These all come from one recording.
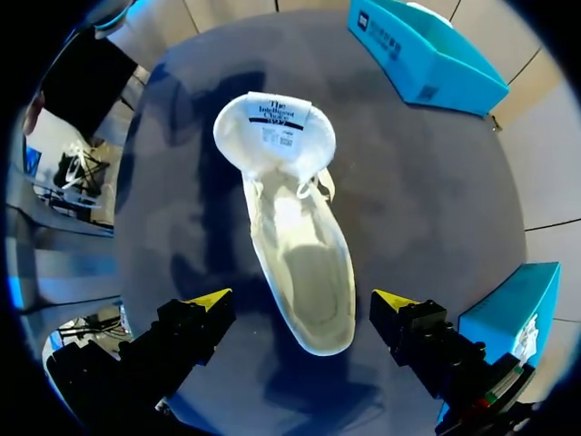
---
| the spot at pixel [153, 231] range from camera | 10.1 in |
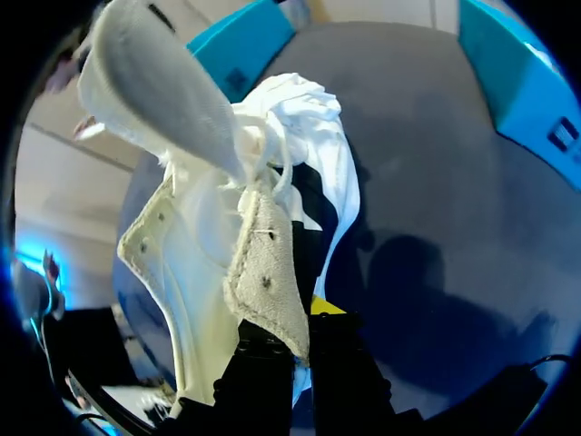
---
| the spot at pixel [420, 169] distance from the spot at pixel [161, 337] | 21.0 in |
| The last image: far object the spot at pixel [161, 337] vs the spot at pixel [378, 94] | The spot at pixel [161, 337] |
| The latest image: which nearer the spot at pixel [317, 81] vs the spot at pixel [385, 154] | The spot at pixel [385, 154] |
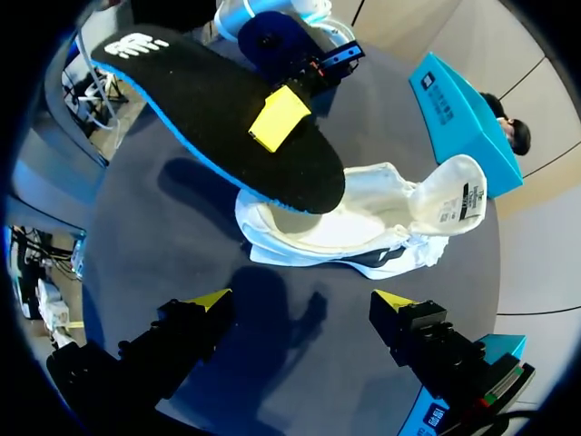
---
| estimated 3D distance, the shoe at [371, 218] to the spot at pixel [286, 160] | 5.8 in |
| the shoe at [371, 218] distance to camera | 8.9 in |
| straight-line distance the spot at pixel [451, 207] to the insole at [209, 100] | 7.6 in |
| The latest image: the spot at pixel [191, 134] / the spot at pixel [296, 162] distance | 2.9 in |
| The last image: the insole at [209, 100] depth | 3.0 in |
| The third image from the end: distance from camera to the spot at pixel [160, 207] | 10.3 in |
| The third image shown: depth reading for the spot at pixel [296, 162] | 5.0 in |
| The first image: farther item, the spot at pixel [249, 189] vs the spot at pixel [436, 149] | The spot at pixel [436, 149] |
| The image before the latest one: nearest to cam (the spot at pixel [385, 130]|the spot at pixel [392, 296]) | The spot at pixel [392, 296] |
